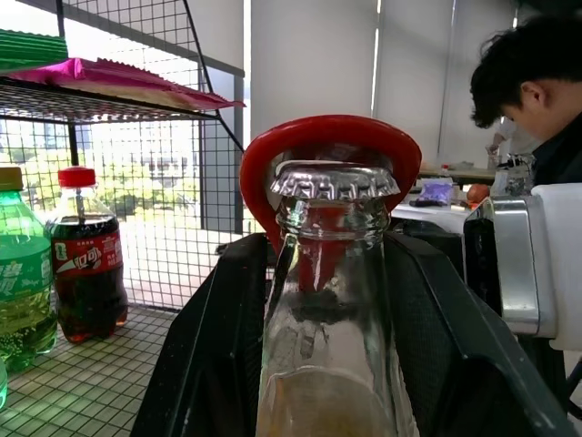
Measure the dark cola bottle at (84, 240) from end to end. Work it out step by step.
Actual span ≈ 15.5 cm
Endpoints: (77, 167), (95, 336)
Span in the image = √((95 − 77)² + (336 − 167)²) = 170 px
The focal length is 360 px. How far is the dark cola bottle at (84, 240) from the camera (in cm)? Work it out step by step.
Depth = focal length × actual span ÷ span in the image = 360 × 15.5 ÷ 170 = 32.8 cm
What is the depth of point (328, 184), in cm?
8.1
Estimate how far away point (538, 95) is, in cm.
87.9
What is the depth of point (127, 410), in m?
0.244
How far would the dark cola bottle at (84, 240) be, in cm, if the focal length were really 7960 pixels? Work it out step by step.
Depth = focal length × actual span ÷ span in the image = 7960 × 15.5 ÷ 170 = 725.8 cm
